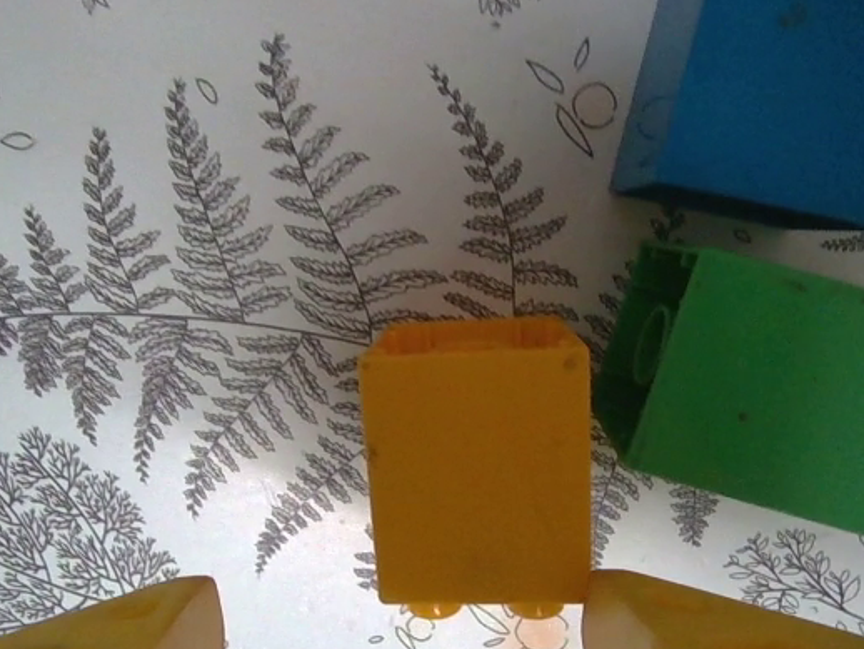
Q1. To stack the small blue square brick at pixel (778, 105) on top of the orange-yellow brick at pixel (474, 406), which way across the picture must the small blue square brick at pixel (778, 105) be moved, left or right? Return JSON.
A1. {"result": "left"}

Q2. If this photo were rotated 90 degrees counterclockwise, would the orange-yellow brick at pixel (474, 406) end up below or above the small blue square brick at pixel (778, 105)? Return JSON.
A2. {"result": "below"}

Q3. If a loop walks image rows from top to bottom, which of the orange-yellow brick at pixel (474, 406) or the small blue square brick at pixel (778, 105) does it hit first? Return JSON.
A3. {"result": "the small blue square brick"}

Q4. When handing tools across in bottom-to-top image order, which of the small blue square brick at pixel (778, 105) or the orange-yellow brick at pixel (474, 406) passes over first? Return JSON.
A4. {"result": "the orange-yellow brick"}

